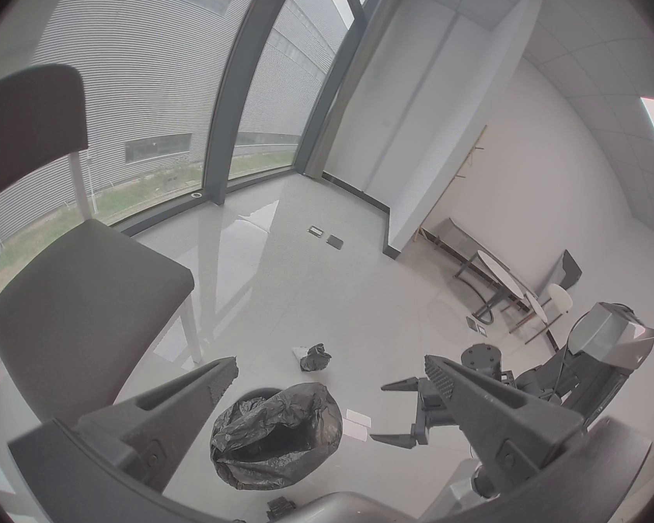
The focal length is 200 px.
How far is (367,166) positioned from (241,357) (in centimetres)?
260.8

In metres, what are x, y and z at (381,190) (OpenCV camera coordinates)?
(0.747, -0.977, 2.628)

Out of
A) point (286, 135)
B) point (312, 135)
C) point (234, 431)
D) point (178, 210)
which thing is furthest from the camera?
point (312, 135)

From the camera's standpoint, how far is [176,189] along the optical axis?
1.013m

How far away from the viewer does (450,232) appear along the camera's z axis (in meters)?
2.357

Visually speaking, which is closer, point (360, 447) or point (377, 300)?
point (360, 447)

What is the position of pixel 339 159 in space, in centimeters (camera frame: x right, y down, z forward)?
(17.2, -138.3, 255.3)

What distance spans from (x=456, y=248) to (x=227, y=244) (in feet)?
8.797

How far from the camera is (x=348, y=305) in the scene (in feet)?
3.618

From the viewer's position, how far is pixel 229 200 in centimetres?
137.2

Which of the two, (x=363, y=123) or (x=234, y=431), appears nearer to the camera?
(x=234, y=431)

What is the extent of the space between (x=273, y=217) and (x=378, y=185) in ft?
5.714

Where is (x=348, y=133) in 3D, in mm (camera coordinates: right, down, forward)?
(283, -1659, 2345)

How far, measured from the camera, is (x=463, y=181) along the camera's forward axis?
219.9 centimetres

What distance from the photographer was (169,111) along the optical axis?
67.0 cm

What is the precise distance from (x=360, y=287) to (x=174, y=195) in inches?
51.68

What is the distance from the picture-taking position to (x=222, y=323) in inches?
28.59

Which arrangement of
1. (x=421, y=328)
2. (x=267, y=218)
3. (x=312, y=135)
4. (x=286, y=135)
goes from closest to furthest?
(x=421, y=328)
(x=267, y=218)
(x=286, y=135)
(x=312, y=135)

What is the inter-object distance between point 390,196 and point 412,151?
0.666 m

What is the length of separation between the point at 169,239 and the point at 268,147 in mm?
1271

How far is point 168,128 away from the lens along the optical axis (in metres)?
0.729

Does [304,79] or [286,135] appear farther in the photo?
[286,135]

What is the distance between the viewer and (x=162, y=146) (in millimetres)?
757
